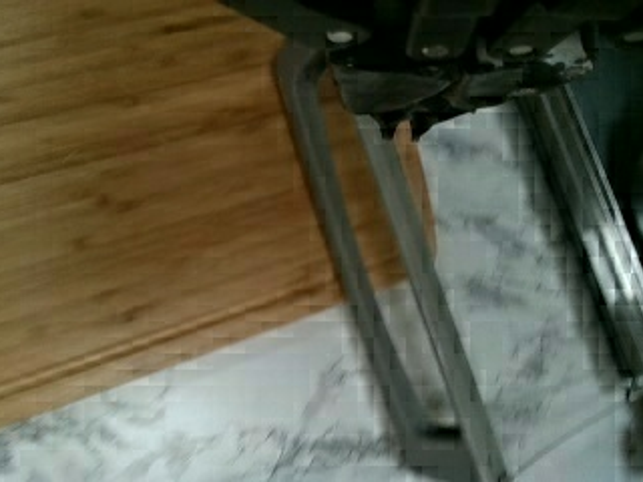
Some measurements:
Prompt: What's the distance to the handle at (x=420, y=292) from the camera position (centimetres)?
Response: 35.8 cm.

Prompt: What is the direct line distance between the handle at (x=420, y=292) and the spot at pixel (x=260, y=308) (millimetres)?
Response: 103 mm.

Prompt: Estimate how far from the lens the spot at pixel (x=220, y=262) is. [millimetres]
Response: 393 mm.

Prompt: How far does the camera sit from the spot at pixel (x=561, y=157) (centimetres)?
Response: 46.8 cm.

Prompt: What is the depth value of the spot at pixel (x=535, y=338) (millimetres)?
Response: 464 mm.

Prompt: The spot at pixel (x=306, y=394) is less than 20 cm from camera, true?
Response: No.

